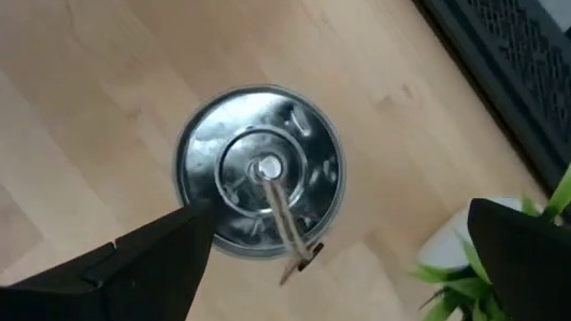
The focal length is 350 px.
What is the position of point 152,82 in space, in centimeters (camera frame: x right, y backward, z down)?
(-9.0, -23.9, -5.3)

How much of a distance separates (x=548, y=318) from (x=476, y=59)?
0.603 feet

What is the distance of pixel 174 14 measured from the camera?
0.236m

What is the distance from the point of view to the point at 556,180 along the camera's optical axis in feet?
0.712

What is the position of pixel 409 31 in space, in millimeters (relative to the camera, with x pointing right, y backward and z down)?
(85, -231, -88)

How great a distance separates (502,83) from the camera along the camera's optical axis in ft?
0.701

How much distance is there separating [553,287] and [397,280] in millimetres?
178

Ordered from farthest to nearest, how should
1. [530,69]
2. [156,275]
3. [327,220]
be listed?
[530,69] > [327,220] > [156,275]

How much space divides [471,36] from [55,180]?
0.958 ft

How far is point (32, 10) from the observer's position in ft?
0.786

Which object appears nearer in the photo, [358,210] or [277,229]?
[277,229]

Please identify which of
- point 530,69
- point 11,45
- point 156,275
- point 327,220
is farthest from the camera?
point 11,45

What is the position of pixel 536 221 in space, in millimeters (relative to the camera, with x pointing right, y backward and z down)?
(63, -83, 15)

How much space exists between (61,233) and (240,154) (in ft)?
0.556

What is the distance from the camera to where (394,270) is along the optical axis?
0.782ft

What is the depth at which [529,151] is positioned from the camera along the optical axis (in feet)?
0.727

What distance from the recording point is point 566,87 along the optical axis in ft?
0.704

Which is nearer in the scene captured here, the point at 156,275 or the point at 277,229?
the point at 156,275

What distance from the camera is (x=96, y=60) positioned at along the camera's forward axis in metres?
0.240

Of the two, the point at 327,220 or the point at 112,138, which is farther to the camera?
the point at 112,138

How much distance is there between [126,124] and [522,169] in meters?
0.274

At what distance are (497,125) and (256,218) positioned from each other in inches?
7.23

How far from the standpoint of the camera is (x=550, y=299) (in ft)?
0.238
